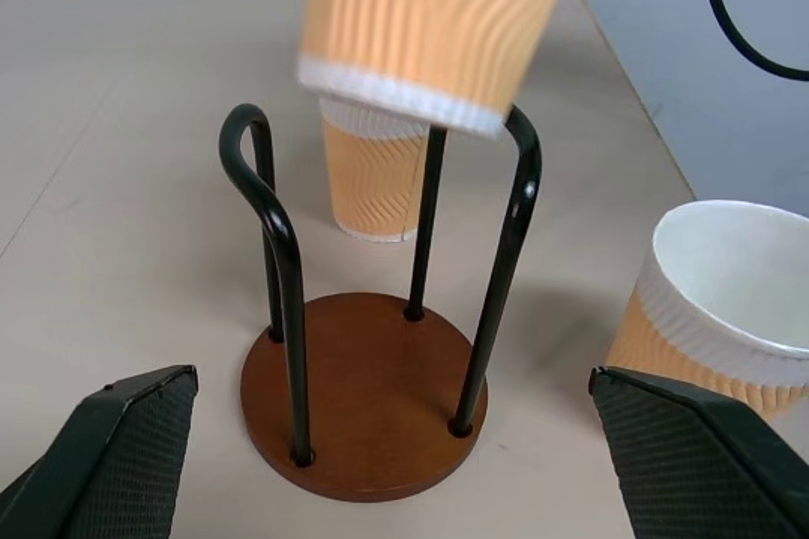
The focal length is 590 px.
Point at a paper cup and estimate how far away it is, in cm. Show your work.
Pixel: (424, 48)
Opposite edges: (300, 57), (532, 57)
Span in the image = 532 - 300 = 232 px
True span ≈ 5.2 cm
Depth = focal length · true span / span in the image = 590 · 5.2 / 232 = 13.2 cm
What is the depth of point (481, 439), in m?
0.24
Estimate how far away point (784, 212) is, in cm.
20.7
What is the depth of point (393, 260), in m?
0.31
